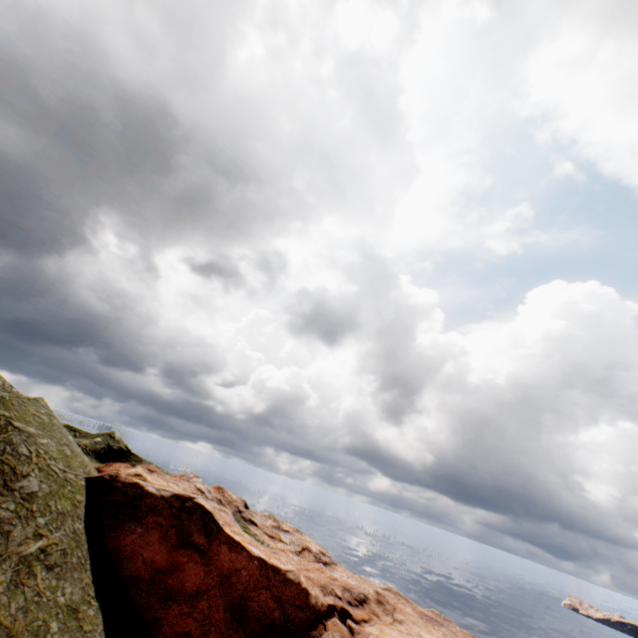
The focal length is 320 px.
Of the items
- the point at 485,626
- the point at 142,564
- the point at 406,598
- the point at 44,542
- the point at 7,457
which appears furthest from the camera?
the point at 485,626

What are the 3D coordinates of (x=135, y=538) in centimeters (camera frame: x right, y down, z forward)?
(-1487, 1778, 2580)

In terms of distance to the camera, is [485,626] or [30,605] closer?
[30,605]

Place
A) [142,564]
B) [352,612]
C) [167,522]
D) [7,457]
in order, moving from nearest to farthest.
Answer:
1. [7,457]
2. [142,564]
3. [167,522]
4. [352,612]

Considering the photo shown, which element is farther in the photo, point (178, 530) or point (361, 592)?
point (361, 592)

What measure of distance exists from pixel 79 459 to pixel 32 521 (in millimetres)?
8305

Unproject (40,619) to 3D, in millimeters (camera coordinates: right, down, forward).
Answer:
(-15558, 16783, 17812)

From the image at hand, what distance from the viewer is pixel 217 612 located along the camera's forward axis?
24.1 m

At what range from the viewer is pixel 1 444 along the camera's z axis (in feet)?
75.9

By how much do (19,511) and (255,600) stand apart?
1907cm

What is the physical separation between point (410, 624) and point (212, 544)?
27086mm

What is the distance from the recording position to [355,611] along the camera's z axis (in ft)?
110

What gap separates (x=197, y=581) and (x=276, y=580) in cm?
720

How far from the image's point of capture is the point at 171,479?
122ft

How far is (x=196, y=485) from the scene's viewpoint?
127 ft

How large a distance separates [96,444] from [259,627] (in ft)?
109

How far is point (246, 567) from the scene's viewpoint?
27.0 m

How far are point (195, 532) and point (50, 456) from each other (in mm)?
13453

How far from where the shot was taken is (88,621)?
1984 centimetres

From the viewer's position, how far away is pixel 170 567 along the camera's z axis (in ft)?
84.0

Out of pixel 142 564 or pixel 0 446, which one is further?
pixel 142 564

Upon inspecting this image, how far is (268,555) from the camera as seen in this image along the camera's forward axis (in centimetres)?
2970

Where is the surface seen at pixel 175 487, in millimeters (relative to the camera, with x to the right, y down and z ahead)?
(-15723, 18572, 35062)
